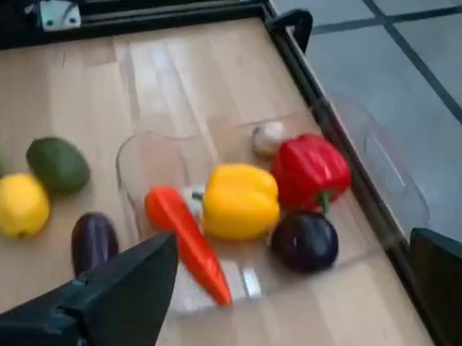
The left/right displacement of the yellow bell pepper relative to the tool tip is 0.025m left.
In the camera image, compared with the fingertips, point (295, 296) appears lower.
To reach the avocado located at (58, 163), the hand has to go left.
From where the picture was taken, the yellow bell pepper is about 0.337m away.
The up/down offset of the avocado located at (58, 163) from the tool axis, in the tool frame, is 0.043m down.
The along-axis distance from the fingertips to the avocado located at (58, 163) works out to 0.251m.
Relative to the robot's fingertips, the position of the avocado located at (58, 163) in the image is higher.
